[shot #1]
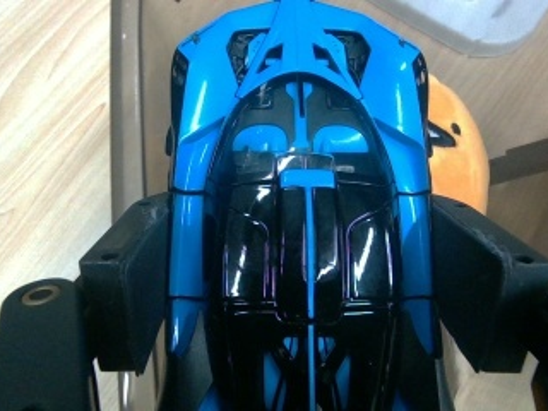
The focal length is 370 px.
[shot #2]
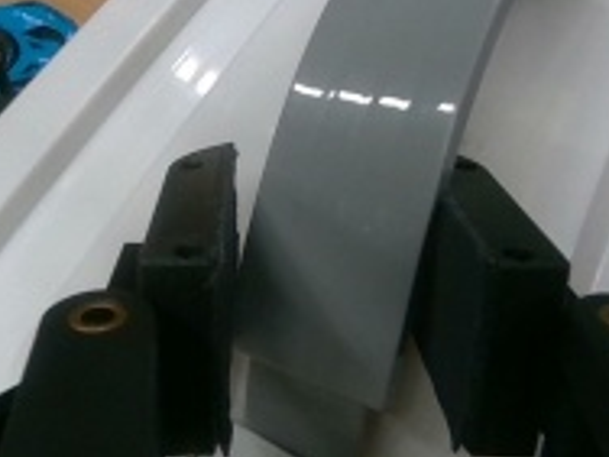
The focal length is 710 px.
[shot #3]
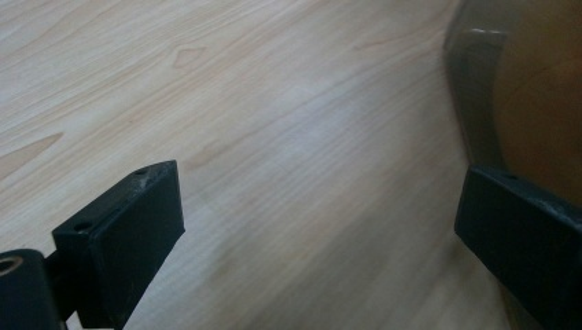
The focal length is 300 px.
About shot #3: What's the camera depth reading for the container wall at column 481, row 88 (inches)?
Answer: 6.6in
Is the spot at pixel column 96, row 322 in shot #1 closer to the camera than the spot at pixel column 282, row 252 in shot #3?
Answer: yes
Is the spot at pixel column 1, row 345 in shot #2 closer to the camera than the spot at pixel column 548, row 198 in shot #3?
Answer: no
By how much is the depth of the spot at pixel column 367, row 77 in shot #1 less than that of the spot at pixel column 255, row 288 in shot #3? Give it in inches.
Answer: 1.2in
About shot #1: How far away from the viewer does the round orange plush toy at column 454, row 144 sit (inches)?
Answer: 5.8in
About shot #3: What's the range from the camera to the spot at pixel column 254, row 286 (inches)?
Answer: 4.6in
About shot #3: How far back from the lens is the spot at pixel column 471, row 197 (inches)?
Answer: 3.3in
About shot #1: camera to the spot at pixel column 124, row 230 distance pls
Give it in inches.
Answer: 3.0in
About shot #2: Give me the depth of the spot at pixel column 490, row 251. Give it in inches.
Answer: 3.0in
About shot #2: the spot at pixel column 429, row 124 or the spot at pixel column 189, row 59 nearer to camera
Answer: the spot at pixel column 429, row 124
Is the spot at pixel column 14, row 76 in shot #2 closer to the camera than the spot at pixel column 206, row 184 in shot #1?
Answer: no
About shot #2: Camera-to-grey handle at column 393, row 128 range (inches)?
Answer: 3.6in
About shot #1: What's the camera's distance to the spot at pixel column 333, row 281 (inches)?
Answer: 3.0in
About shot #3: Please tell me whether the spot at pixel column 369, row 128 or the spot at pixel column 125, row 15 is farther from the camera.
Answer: the spot at pixel column 125, row 15
